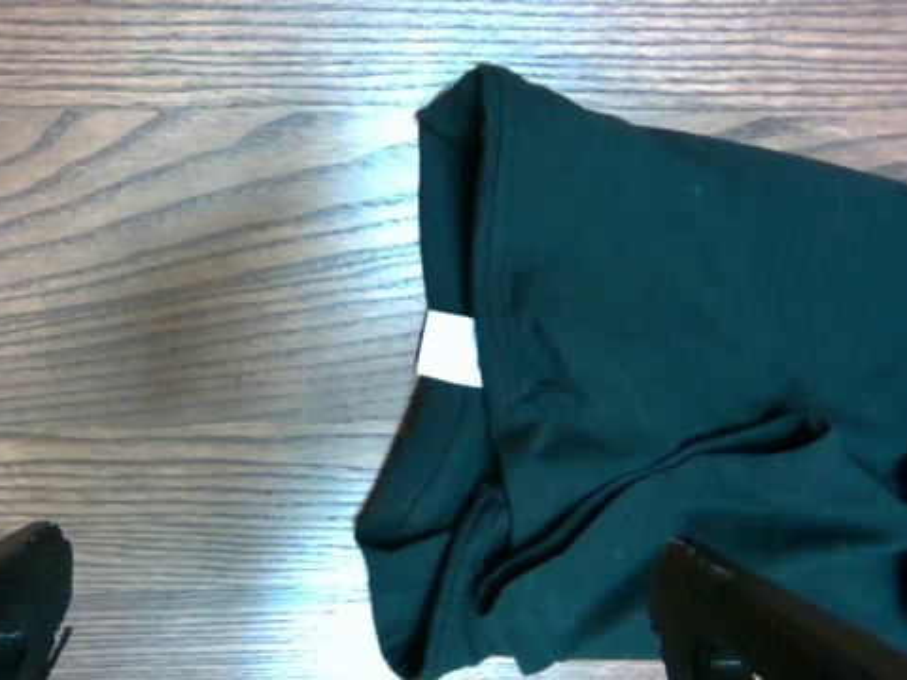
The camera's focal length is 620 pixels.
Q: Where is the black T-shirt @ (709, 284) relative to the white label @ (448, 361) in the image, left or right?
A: Right
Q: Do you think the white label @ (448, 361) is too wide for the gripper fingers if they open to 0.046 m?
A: No
